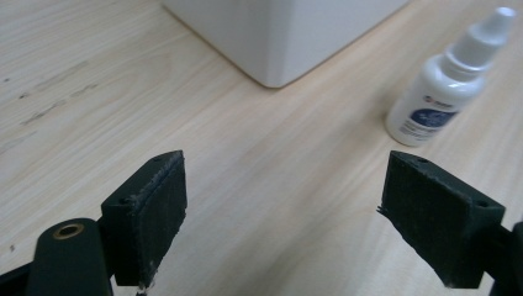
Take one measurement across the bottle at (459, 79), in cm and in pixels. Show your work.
Physical span ≈ 2.8 cm
Edges: (436, 55), (474, 96)
Span in the image = √((474 - 436)² + (96 - 55)²) = 56 px
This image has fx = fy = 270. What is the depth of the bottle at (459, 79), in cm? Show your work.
Distance from the camera = focal length · physical span / span in the image = 270 · 2.8 / 56 = 13.5 cm
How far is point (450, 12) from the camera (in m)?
0.258
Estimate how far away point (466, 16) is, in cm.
25.6
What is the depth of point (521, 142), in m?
0.182
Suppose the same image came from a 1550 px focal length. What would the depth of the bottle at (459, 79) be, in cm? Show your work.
Distance from the camera = focal length · physical span / span in the image = 1550 · 2.8 / 56 = 77.5 cm
